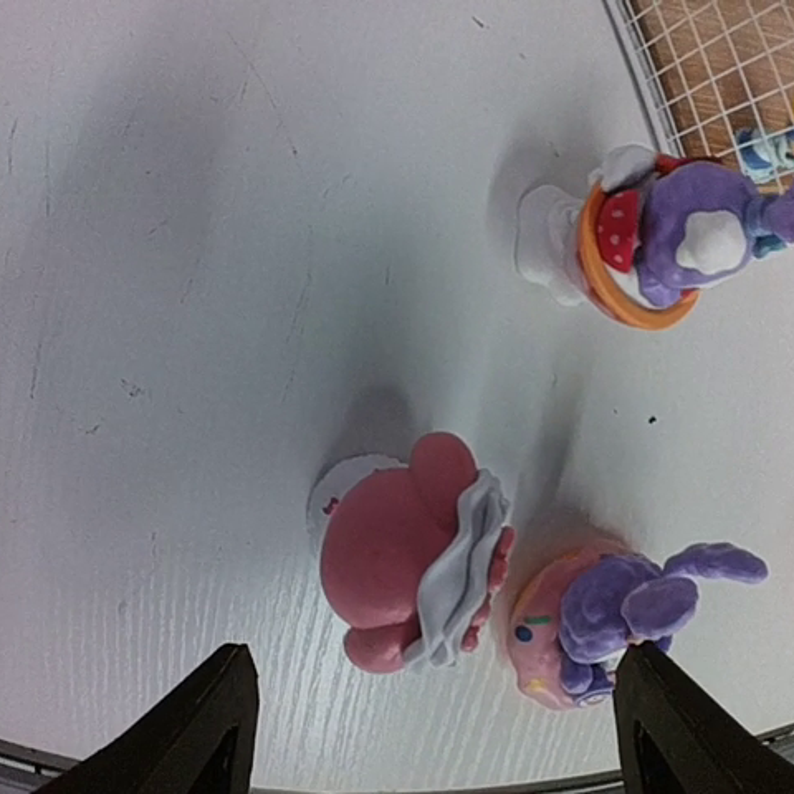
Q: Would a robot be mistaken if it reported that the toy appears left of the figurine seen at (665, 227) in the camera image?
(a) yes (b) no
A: (b)
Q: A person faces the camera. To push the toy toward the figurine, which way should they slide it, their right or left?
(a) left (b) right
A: (a)
